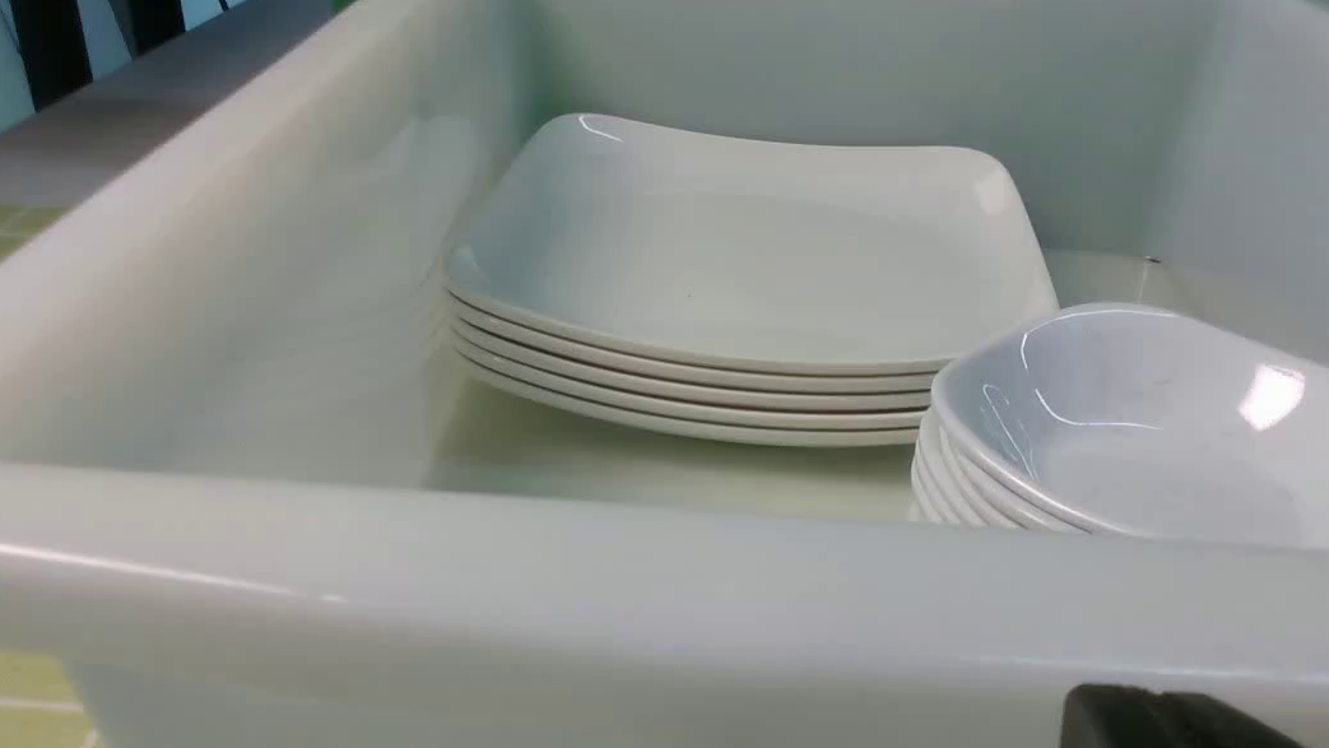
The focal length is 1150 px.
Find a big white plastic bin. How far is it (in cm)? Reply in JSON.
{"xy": [514, 655], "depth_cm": 13.8}
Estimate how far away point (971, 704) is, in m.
0.13
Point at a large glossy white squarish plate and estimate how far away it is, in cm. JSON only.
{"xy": [683, 247], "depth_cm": 51.8}
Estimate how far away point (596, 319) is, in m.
0.46
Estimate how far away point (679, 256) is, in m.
0.51
